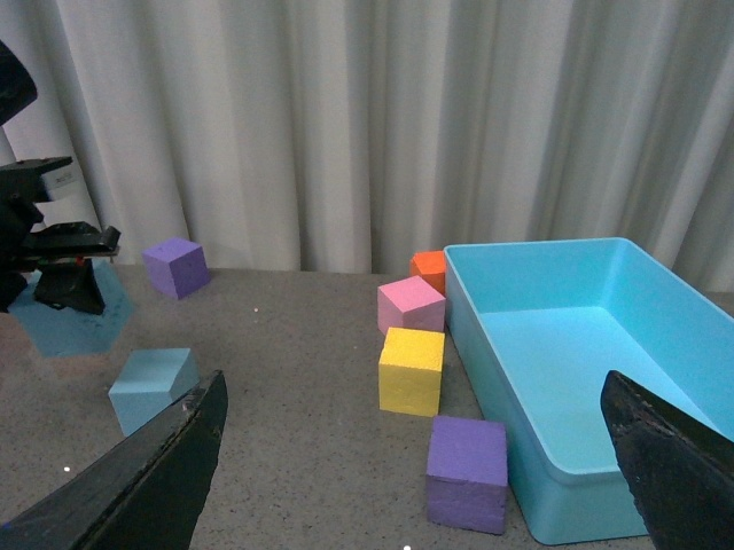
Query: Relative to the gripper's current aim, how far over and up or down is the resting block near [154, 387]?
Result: 19.8 cm left and 21.5 cm down
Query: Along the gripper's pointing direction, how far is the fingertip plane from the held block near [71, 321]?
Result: 22.1 cm
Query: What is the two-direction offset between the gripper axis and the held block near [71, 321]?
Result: 24.6 cm left and 14.0 cm down
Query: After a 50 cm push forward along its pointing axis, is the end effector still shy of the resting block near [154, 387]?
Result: no
